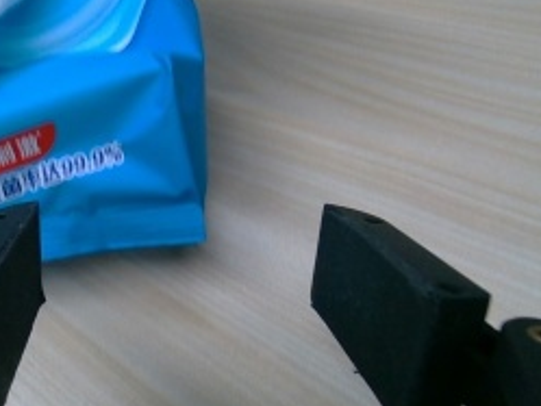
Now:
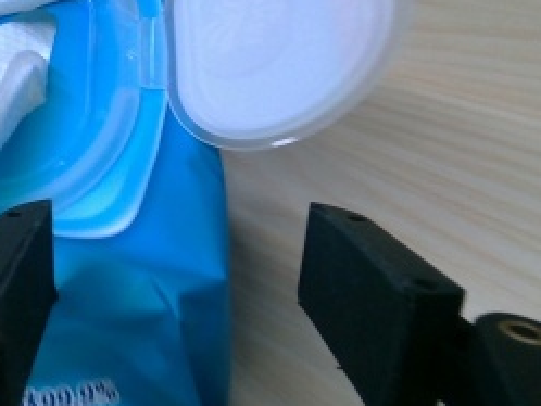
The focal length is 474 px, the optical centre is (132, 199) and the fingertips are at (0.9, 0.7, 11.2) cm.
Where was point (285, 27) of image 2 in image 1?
out of view
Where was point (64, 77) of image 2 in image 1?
out of view
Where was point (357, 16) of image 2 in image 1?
out of view
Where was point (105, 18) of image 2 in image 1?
out of view
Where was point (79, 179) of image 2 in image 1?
[83, 23]
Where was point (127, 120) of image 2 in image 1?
out of view
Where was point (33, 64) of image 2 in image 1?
out of view
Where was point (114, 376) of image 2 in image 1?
[121, 141]
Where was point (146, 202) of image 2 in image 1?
[141, 28]
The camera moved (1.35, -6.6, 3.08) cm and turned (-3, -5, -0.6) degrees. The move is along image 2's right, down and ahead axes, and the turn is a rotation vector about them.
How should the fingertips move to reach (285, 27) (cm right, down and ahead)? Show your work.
In image 1: out of view, so can't triangulate
Depth ≈ 11.2 cm
Right of the camera = (x − centre x) × depth ÷ focal length = (285 − 132) × 11.2 ÷ 474 = 3.6 cm
Down from the camera = (y − centre y) × depth ÷ focal length = (27 − 199) × 11.2 ÷ 474 = -4.1 cm
From the fingertips = (right, down, depth) − fingertips = (3.6, -4.1, 11.2) − (0.9, 0.7, 11.2) = (2.7, -4.8, 0.0) cm
If I closed now, would that point be between the fingertips? no
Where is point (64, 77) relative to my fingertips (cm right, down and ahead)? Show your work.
In image 1: out of view, so can't triangulate
Depth ≈ 15.3 cm
Right of the camera = (x − centre x) × depth ÷ focal length = (64 − 132) × 15.3 ÷ 474 = -2.2 cm
Down from the camera = (y − centre y) × depth ÷ focal length = (77 − 199) × 15.3 ÷ 474 = -3.9 cm
From the fingertips = (right, down, depth) − fingertips = (-2.2, -3.9, 15.3) − (0.9, 0.7, 11.2) = (-3.1, -4.6, 4.1) cm
If I closed now, would that point be between the fingertips? no
